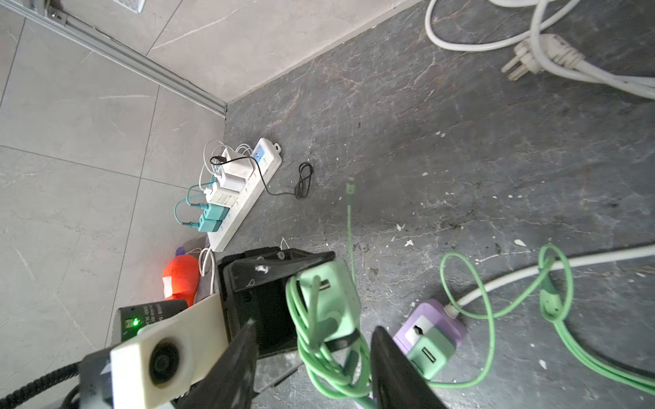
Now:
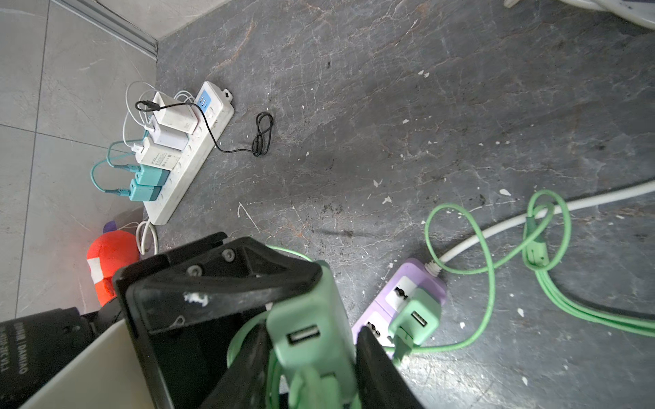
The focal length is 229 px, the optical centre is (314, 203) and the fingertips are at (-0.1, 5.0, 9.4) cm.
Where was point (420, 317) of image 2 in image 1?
[430, 353]
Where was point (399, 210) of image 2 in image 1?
[420, 253]
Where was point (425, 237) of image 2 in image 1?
[442, 281]
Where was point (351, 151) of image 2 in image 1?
[377, 198]
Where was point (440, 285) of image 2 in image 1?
[456, 327]
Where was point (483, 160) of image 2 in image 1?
[497, 212]
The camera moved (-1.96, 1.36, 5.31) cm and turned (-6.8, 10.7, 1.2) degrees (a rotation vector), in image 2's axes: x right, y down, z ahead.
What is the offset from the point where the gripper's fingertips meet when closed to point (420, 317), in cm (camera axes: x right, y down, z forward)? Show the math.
Same point in image 1: (430, 353)
Lens distortion: small
Without the rotation = (430, 353) rotated by (6.8, -10.7, -1.2) degrees = (377, 306)
Shift in x = 377 - 420 = -43 px
Pixels from centre = 377 - 314 = 63 px
Depth = (focal length * move right - pixels from centre * move ahead) / shift = (229 * (-1.96) - 63 * 5.31) / (-43) = (-448.84 - 334.53) / (-43) = -783.37 / (-43) = 18.2 cm
Right of the camera: about 8.5 cm
Down from the camera: about 8.5 cm
From the fingertips = (right, down, depth) - fingertips = (8.5, 8.5, 18.2) - (-0.1, 5.0, 9.4) = (8.6, 3.5, 8.8) cm
Between the fingers? no
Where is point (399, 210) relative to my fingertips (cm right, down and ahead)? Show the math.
Same point in image 1: (420, 253)
Lens distortion: small
Without the rotation = (420, 253) rotated by (6.8, -10.7, -1.2) degrees = (371, 221)
Shift in x = 371 - 399 = -28 px
Pixels from centre = 371 - 314 = 57 px
Depth = (focal length * move right - pixels from centre * move ahead) / shift = (229 * (-1.96) - 57 * 5.31) / (-28) = (-448.84 - 302.67) / (-28) = -751.51 / (-28) = 26.8 cm
Right of the camera: about 10.1 cm
Down from the camera: about 0.7 cm
From the fingertips = (right, down, depth) - fingertips = (10.1, 0.7, 26.8) - (-0.1, 5.0, 9.4) = (10.2, -4.3, 17.4) cm
Between the fingers? no
